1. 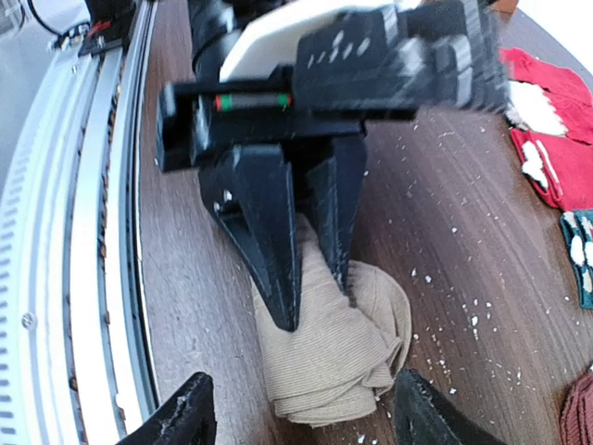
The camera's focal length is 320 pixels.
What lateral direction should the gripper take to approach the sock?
right
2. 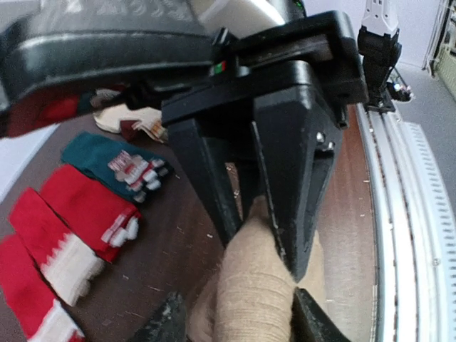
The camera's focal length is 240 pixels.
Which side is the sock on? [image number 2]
left
